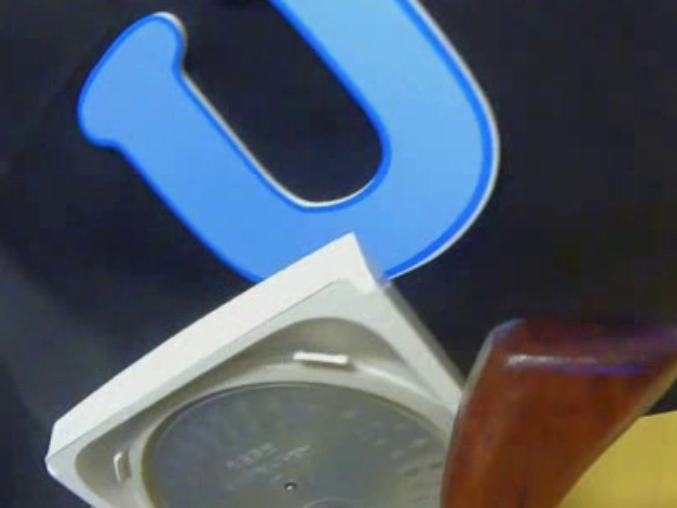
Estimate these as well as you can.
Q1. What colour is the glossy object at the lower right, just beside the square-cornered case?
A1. Reddish brown

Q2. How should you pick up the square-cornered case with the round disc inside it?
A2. Hold its outer edges, not the disc

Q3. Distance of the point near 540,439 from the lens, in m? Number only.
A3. 0.075

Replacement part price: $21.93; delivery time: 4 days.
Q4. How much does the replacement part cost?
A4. The replacement part costs $21.93.

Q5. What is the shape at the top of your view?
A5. A large letter U

